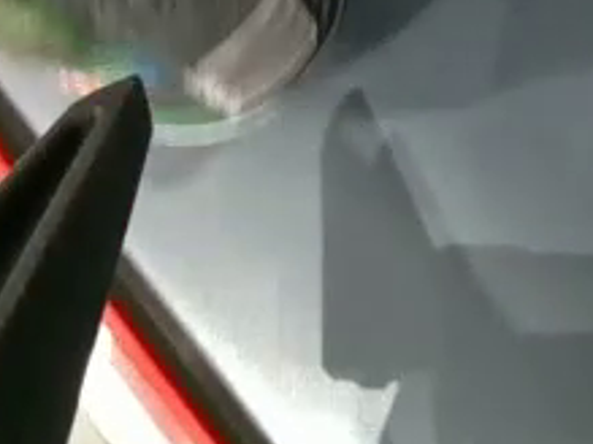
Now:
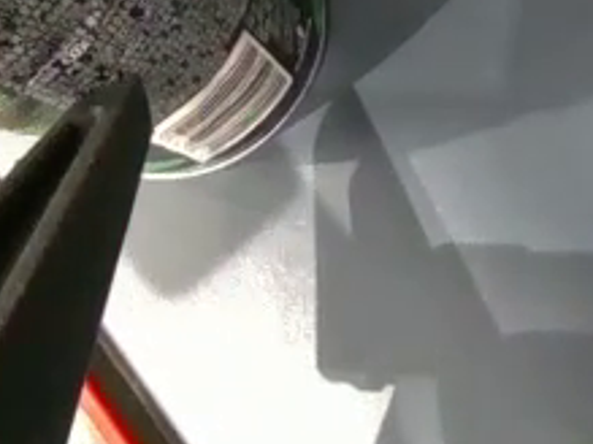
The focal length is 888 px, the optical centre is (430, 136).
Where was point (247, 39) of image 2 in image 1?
out of view
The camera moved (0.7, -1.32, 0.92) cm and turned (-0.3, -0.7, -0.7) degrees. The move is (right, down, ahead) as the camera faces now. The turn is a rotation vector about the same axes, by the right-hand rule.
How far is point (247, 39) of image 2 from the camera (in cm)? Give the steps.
In image 1: out of view, so can't triangulate
Depth by eye: about 16.4 cm
